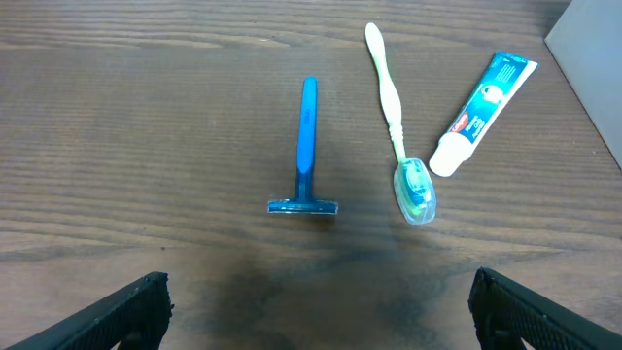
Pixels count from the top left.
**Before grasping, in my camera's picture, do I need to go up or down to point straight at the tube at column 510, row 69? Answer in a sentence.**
Shift up, then it points at the tube at column 510, row 69.

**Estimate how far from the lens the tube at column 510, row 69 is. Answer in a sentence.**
It's about 24.0 centimeters away.

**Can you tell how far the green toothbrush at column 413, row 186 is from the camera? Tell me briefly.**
Looks like 18.4 centimeters.

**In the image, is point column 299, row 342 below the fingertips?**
Yes.

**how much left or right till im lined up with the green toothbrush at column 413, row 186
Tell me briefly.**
Probably 5.9 centimeters right.

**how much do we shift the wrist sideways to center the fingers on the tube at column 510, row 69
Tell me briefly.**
Estimate: 15.2 centimeters right.

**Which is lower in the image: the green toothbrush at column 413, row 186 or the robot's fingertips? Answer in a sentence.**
In the image, the robot's fingertips appear lower than the green toothbrush at column 413, row 186.

